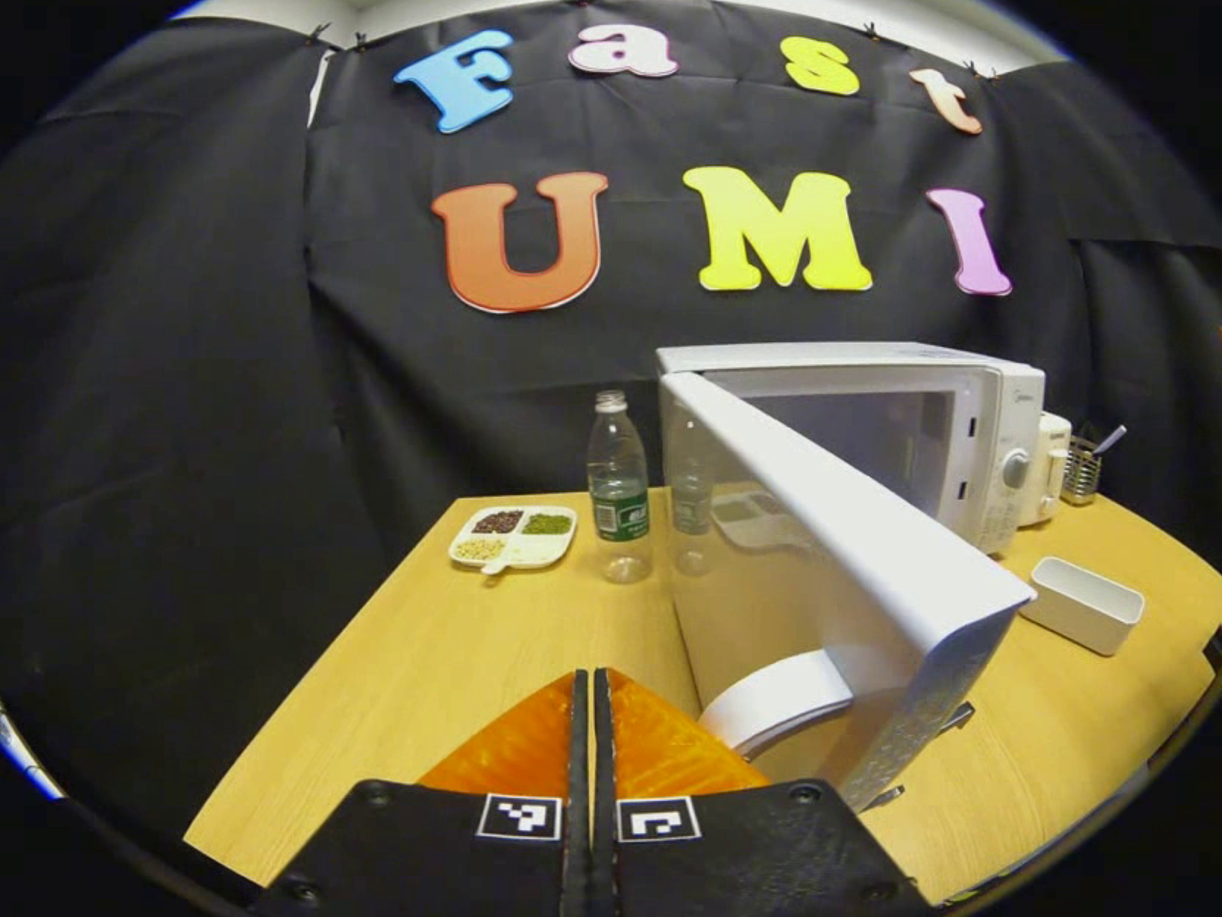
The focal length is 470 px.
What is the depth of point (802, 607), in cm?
13.3
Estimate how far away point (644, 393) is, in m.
0.791
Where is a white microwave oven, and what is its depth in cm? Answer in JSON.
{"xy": [921, 410], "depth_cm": 43.2}
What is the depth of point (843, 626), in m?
0.106
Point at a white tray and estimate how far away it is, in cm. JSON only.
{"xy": [529, 550], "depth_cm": 54.5}
